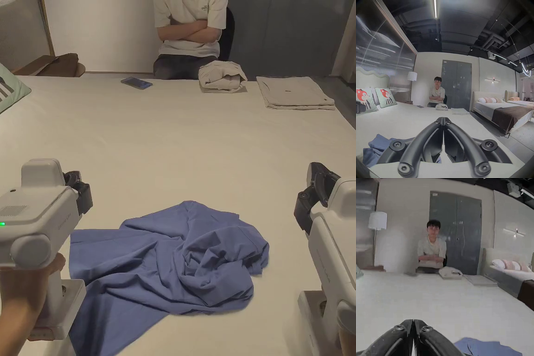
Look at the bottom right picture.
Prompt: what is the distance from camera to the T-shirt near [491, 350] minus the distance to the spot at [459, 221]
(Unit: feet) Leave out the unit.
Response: -8.1

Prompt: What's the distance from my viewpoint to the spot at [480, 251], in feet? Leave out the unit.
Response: 10.1

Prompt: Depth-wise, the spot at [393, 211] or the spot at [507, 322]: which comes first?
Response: spot at [507, 322]

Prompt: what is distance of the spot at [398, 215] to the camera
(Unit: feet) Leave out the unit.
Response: 7.9

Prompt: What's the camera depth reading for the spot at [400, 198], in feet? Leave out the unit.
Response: 7.8

